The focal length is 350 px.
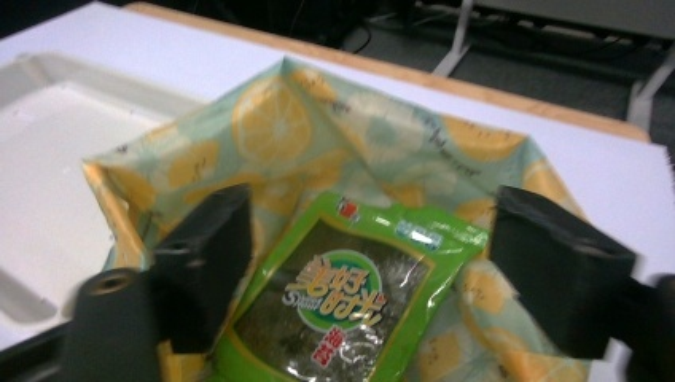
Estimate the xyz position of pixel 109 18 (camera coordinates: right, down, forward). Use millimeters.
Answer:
(-348, -263, 524)

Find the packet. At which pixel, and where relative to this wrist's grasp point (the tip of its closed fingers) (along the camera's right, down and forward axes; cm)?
[343,303], offset (-0.5, 5.6, 8.1)

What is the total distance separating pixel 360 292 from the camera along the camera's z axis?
195 millimetres

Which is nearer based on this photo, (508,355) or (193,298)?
(193,298)

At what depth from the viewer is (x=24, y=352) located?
0.178 feet

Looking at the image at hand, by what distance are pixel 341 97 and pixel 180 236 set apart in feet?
0.423

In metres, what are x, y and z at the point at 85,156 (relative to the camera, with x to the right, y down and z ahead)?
(-0.236, -0.032, 0.322)

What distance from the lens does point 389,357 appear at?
0.170 metres

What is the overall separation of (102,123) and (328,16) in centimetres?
138.1

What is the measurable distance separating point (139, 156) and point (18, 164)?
0.263m

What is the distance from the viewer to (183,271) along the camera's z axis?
63mm

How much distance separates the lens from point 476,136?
0.599 ft

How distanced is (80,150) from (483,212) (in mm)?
358

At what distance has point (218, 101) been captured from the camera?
6.68 inches

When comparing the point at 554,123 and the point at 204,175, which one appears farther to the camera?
the point at 554,123

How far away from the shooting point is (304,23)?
4.999 ft

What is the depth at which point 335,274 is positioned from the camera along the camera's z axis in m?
0.206

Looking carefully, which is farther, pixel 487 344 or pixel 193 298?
pixel 487 344
